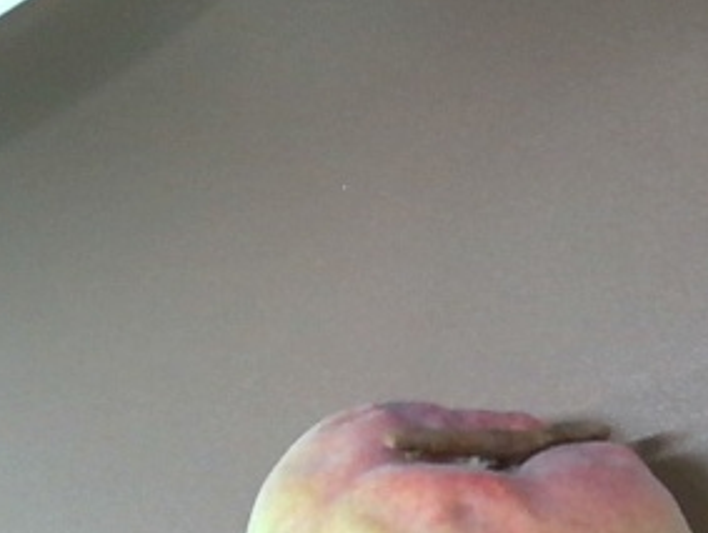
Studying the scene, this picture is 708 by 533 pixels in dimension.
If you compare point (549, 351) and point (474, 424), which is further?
point (549, 351)

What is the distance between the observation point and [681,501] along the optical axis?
185 mm

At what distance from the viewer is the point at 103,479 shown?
0.952 feet

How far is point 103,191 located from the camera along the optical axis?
0.322m

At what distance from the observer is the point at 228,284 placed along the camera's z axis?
0.279 metres

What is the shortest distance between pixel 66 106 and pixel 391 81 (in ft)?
0.441

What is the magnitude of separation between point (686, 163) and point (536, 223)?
38 mm

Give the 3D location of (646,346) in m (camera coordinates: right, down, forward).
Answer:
(0.062, 0.017, 0.198)

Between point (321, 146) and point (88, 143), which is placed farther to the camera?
point (88, 143)

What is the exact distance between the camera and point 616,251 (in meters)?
0.207

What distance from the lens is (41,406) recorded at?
315mm

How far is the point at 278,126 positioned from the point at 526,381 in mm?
111

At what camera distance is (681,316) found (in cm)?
19.4

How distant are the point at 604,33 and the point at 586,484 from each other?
0.117 m

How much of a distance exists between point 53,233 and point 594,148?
0.189 meters

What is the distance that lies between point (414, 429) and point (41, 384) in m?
0.185

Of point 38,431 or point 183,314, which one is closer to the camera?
point 183,314

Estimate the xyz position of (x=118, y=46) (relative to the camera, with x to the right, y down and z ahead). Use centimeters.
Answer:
(-7.5, -7.2, 33.6)

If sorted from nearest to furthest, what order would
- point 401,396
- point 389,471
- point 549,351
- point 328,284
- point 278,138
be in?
point 389,471 → point 549,351 → point 401,396 → point 328,284 → point 278,138

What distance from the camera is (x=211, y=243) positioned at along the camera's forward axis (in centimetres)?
28.7

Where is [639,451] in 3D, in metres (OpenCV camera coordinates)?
(0.059, 0.038, 0.193)

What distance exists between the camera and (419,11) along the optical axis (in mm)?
260

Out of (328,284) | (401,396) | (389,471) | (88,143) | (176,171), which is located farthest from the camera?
(88,143)
